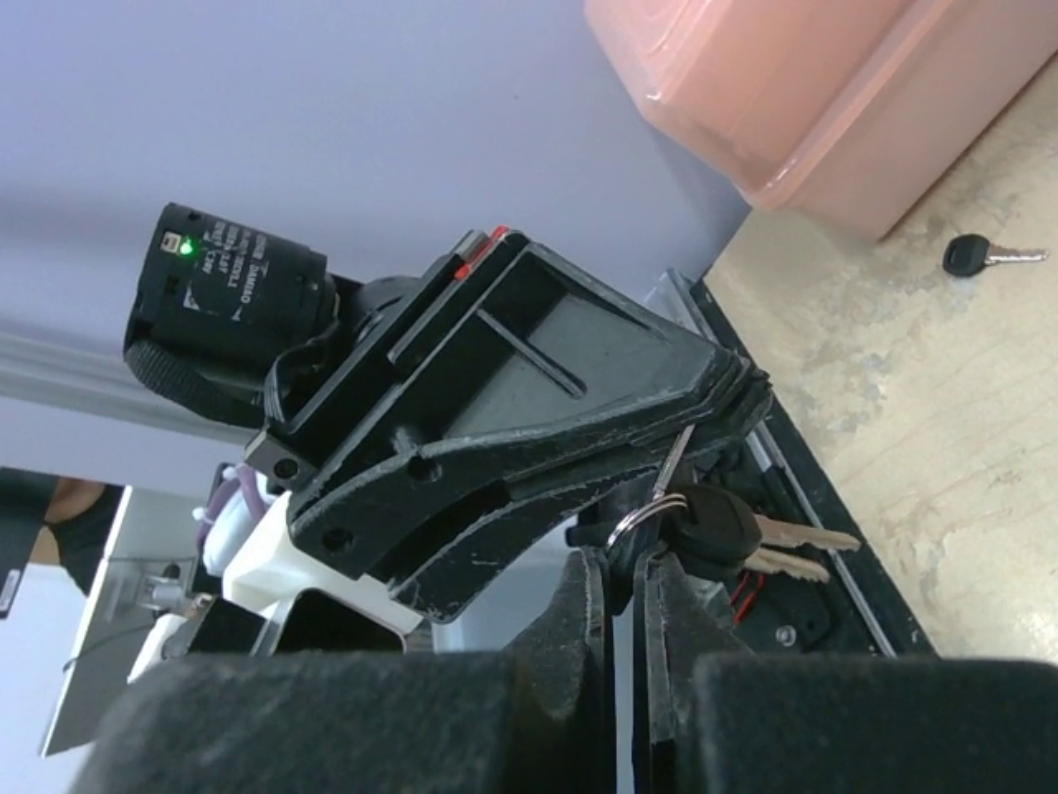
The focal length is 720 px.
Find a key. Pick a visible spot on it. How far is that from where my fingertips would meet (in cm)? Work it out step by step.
Where the fingertips would meet: pixel (628, 534), depth ≈ 14.8 cm
Key: pixel (972, 255), depth ≈ 44.0 cm
Ahead = object depth - fingertip depth = 44.0 - 14.8 = 29.2 cm
Right of the fingertips ≈ 20.8 cm
Down from the fingertips ≈ -11.9 cm
Distance = √(ahead² + right² + down²) = √(29.2² + 20.8² + (-11.9)²) = 37.8 cm
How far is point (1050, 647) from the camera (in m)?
0.354
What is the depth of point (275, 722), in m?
0.032
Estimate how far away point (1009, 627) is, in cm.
37.3
